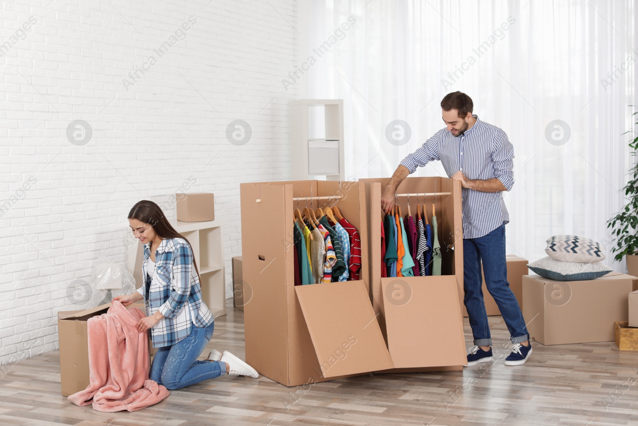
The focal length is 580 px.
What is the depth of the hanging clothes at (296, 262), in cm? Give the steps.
Opposite edges: (295, 244), (296, 285)
True size ~ 22.4 cm
Size in the image = sqrt((296 - 295)**2 + (285 - 244)**2) = 41 px
Distance from the camera = focal length * true size / size in the image = 580 * 22.4 / 41 = 316.9 cm
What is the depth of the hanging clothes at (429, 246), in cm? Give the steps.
Opposite edges: (428, 224), (428, 275)
True size ~ 29.9 cm
Size in the image = 275 - 224 = 51 px
Distance from the camera = focal length * true size / size in the image = 580 * 29.9 / 51 = 340.0 cm
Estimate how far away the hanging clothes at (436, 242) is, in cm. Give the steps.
Opposite edges: (436, 217), (435, 275)
True size ~ 33.7 cm
Size in the image = sqrt((436 - 435)**2 + (275 - 217)**2) = 58 px
Distance from the camera = focal length * true size / size in the image = 580 * 33.7 / 58 = 337.0 cm
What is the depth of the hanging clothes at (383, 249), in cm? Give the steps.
Opposite edges: (381, 221), (384, 277)
True size ~ 31.5 cm
Size in the image = sqrt((384 - 381)**2 + (277 - 221)**2) = 56 px
Distance from the camera = focal length * true size / size in the image = 580 * 31.5 / 56 = 326.2 cm
